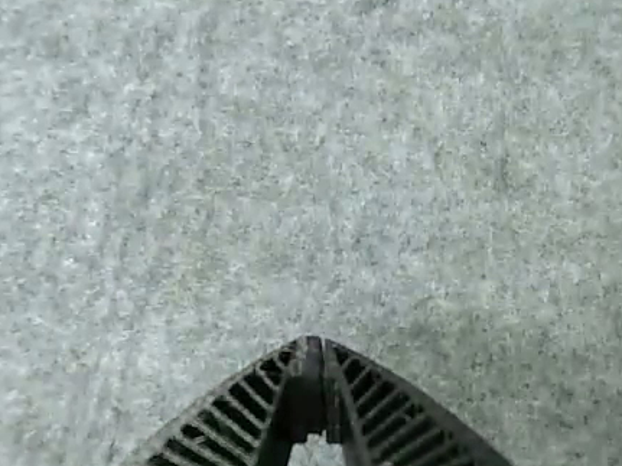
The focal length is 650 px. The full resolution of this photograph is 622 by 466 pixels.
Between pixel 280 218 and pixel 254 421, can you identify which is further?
pixel 280 218

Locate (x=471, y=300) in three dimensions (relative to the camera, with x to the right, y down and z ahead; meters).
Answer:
(0.037, 0.016, 0.150)

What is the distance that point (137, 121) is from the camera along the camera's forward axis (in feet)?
0.60

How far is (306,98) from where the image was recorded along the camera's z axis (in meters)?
0.17

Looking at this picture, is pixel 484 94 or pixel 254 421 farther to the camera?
pixel 484 94

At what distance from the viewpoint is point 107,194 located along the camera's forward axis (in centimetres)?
17.9

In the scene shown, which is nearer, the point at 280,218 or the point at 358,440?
the point at 358,440

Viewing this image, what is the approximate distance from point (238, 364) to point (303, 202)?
43 mm

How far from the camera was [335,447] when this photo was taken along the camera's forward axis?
14.5 centimetres

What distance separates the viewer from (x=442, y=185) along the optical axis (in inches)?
6.25

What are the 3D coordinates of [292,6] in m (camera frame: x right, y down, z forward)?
(-0.005, -0.062, 0.182)

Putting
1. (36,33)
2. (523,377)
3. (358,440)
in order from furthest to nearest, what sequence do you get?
(36,33) > (523,377) > (358,440)

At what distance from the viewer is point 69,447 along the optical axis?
161mm

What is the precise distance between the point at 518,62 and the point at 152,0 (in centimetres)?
10.4

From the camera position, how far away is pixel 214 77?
7.13 inches

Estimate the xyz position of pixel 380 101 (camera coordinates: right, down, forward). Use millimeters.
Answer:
(18, -34, 168)

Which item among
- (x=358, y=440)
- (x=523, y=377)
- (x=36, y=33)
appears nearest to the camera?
(x=358, y=440)

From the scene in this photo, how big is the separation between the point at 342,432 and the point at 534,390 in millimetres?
54

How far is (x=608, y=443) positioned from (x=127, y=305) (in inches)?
4.61

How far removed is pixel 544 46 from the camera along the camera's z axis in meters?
0.16

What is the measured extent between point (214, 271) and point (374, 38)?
0.07 m

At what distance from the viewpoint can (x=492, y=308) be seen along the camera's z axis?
0.15 m

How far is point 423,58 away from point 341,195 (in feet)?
0.14
